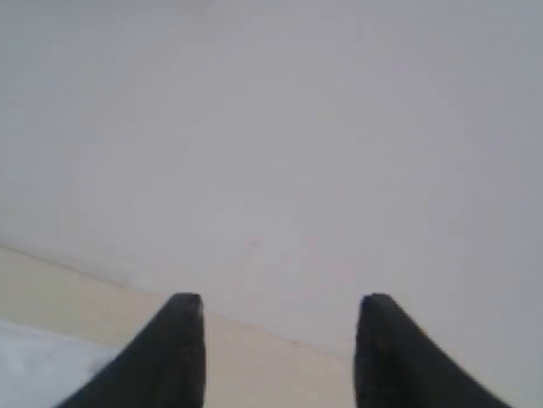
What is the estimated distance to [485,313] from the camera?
0.365 m

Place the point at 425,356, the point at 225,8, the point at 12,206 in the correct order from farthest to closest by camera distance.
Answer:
the point at 12,206 → the point at 225,8 → the point at 425,356

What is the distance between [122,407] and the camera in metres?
0.076

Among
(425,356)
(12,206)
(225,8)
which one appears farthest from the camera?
(12,206)

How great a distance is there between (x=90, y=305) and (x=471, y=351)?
25.7 cm

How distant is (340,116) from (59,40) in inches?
4.99

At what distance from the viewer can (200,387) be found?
11.3cm

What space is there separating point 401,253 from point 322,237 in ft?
0.156

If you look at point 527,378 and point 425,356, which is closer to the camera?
point 425,356

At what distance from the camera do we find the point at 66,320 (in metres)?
0.338

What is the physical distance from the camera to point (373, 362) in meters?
0.103

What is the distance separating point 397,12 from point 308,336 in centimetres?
24.4

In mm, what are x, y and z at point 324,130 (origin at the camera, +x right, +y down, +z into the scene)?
(25, -35, 265)

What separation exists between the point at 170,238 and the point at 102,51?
0.413ft

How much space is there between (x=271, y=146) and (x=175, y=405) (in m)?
0.194

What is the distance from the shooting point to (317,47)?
0.772ft

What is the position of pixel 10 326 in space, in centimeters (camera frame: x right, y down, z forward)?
(-14.3, 6.7, 32.0)

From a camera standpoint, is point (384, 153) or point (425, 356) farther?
point (384, 153)

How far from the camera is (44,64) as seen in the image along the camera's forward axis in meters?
0.250

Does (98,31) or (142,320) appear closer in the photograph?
(98,31)

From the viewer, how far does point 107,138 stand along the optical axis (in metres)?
0.280

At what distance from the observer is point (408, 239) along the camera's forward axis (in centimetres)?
31.8

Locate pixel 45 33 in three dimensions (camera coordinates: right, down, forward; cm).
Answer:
(-9.5, -7.2, 23.8)
